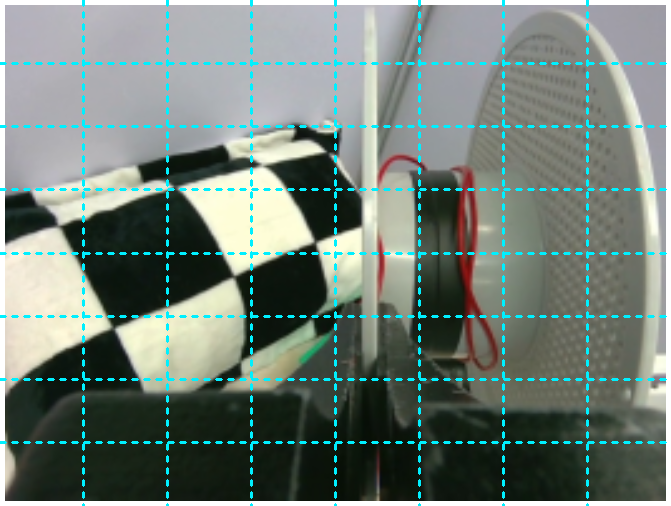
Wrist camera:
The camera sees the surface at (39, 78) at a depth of 547 mm.
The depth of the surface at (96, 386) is 493 mm.
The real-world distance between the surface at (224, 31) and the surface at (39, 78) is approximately 244 mm.
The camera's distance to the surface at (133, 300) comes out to 530 mm.
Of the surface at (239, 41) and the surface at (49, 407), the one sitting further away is the surface at (239, 41).
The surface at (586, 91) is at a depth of 137 mm.
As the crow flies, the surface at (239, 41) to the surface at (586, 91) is 644 mm.
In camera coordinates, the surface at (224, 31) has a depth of 654 mm.
